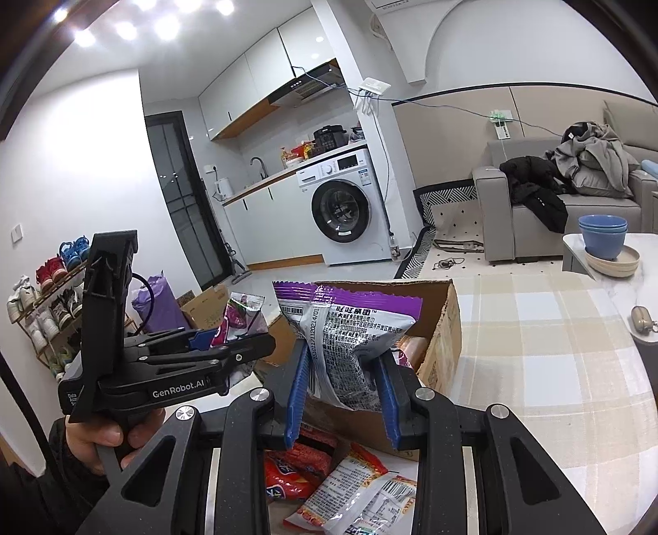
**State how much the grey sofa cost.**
Can't tell from the photo.

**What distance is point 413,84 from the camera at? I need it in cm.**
190 centimeters.

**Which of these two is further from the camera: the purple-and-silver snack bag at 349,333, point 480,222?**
Point 480,222.

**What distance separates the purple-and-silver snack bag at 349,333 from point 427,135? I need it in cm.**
263 centimeters.

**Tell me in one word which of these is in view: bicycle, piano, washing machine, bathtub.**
Washer

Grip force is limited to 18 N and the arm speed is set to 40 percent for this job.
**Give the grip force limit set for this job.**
18 N

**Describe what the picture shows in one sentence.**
A black gripper holds a snack packet above an open cardboard box of snacks in a home with a kitchen area, a shoe rack and a grey sofa.

